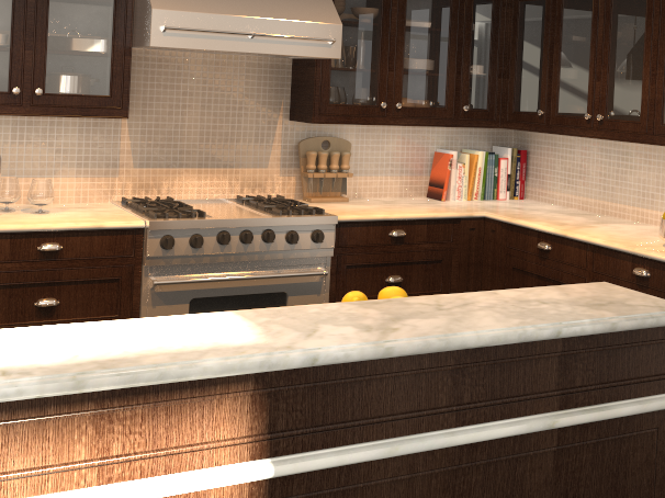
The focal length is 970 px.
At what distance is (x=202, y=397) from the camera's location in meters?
1.68

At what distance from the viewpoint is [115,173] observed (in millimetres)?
4883

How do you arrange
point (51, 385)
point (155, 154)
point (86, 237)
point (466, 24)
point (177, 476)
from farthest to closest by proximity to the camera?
point (466, 24) → point (155, 154) → point (86, 237) → point (177, 476) → point (51, 385)

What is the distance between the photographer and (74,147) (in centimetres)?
477

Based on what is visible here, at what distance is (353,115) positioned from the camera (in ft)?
16.6

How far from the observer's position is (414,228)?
4982mm

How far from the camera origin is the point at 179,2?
4297 millimetres

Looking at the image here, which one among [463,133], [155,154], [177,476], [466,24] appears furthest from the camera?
[463,133]

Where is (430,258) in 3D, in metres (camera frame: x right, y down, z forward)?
(0.51, 0.05, 5.06)

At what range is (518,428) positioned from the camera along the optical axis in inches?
77.3

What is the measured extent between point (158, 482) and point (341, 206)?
3.50m

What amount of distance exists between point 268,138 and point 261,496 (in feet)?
11.8

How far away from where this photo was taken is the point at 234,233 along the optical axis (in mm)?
4505

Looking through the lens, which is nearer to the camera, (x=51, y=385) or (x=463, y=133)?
(x=51, y=385)

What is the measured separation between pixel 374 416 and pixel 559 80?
3.56 meters

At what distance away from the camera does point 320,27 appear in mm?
4568

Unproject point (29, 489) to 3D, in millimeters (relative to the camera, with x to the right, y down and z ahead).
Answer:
(-453, 354, 1582)

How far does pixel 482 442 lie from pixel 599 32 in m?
3.28

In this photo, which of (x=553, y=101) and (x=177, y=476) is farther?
(x=553, y=101)

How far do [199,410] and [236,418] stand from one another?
69 millimetres

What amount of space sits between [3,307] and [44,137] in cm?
92

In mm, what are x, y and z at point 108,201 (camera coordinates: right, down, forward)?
(-1097, -242, 4893)
